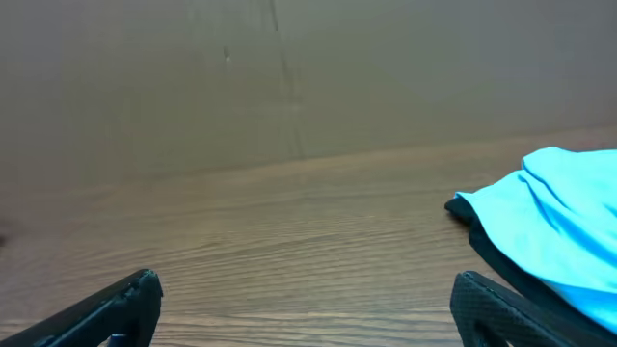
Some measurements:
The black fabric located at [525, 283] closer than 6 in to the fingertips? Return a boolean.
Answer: False
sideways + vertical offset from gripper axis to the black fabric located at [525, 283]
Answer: Right: 8.0 in, down: 5.6 in
